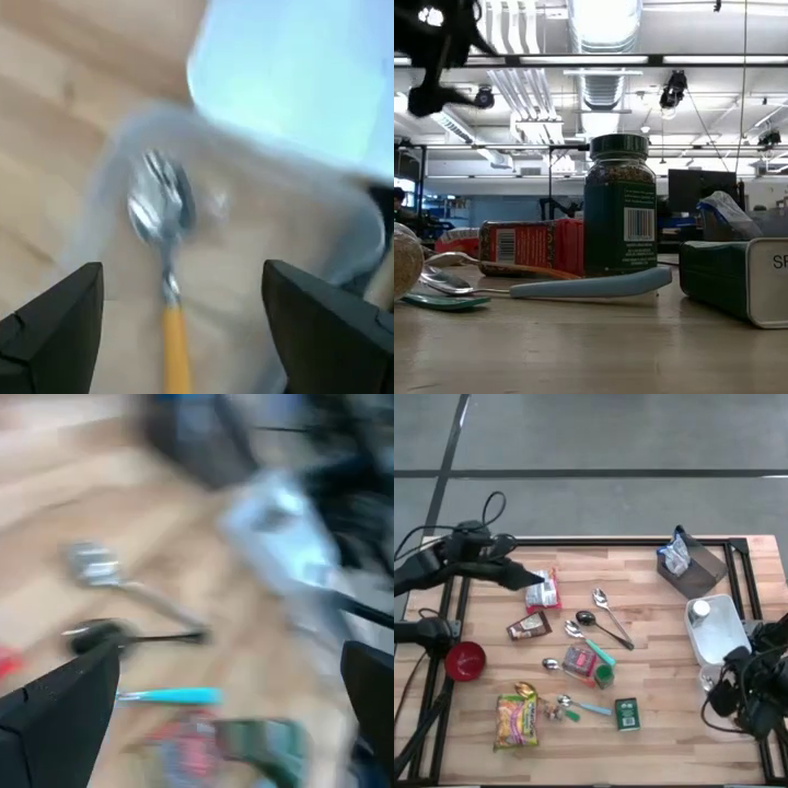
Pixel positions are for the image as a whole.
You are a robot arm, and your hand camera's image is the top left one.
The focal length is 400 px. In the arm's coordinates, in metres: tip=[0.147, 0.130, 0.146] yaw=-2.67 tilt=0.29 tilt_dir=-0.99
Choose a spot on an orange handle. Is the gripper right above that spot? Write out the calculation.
Orange handle: at (178, 364)
Where the gripper would land: (178, 228)
Error right in the picture: about 0.001 m
Error up in the picture: about -0.089 m
Picture right, in the arm's axes = (cos(yaw), sin(yaw)) = (cos(-2.67), sin(-2.67)) = (-0.891, -0.454)
Picture up, in the arm's axes = (-sin(yaw), cos(yaw)) = (0.454, -0.891)
Move = error right * picture right + error up * picture up = 0.001 * (-0.891, -0.454) + (-0.089) * (0.454, -0.891) = (-0.041, 0.079) m
Goal = tip + move = (0.147, 0.130) + (-0.041, 0.079) = (0.106, 0.209) m
Distance to move = sqrt((-0.041)^2 + 0.079^2) = 0.089 m
Lined up (within 0.02 m)? 0.089 >= 0.02, so no
